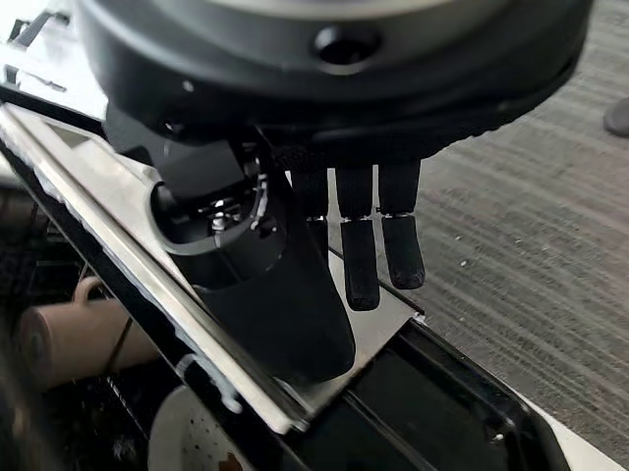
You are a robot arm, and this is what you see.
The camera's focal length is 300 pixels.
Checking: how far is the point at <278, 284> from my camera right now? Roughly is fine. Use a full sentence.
From the lens, the point at <278, 284> is about 7cm away.
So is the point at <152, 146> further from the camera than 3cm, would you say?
Yes
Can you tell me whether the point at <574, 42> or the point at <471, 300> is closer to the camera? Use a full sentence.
Between the point at <574, 42> and the point at <471, 300>, the one more in the foreground is the point at <574, 42>.
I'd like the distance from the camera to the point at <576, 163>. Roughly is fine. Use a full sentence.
Measured from the camera, the point at <576, 163> is 51cm away.
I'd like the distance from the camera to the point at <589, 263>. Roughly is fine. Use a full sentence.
The camera is separated from the point at <589, 263> by 50cm.
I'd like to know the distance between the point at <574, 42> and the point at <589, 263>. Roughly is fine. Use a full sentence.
The straight-line distance between the point at <574, 42> and the point at <589, 263> is 62cm.
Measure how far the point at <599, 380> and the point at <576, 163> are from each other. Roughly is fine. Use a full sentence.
The point at <599, 380> and the point at <576, 163> are 37cm apart.
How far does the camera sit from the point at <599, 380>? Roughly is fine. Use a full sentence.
From the lens, the point at <599, 380> is about 48cm away.
